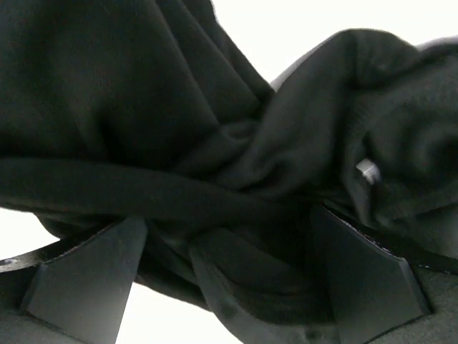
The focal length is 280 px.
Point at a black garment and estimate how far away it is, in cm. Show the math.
Pixel: (137, 112)
Edge pixels: (229, 38), (229, 327)
Size in pixels = 327 - 38 = 289 px
Real size ≈ 11.8 cm
Depth = focal length * real size / size in pixels = 280 * 11.8 / 289 = 11.4 cm
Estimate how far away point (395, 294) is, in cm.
7.3
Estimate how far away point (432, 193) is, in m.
0.103
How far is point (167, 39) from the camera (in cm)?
10.0
